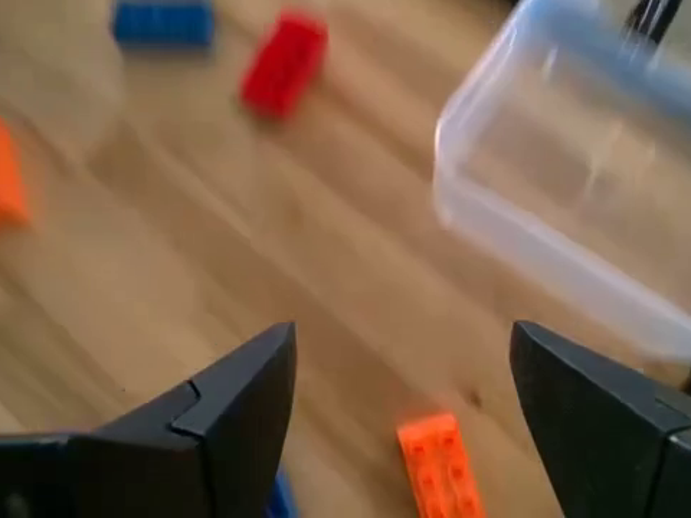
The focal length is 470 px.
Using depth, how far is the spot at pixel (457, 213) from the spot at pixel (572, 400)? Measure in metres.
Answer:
0.22 meters.
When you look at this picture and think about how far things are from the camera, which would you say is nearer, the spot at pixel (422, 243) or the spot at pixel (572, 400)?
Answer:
The spot at pixel (572, 400).
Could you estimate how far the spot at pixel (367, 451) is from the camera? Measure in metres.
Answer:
0.26 meters.
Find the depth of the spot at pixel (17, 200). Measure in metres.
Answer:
0.30 meters.
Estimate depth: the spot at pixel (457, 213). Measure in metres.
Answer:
0.29 meters.
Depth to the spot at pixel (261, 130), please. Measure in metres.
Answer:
0.30 meters.
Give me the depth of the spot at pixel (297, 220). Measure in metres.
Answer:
0.29 meters.
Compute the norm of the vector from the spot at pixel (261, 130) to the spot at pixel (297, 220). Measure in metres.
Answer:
0.07 meters.
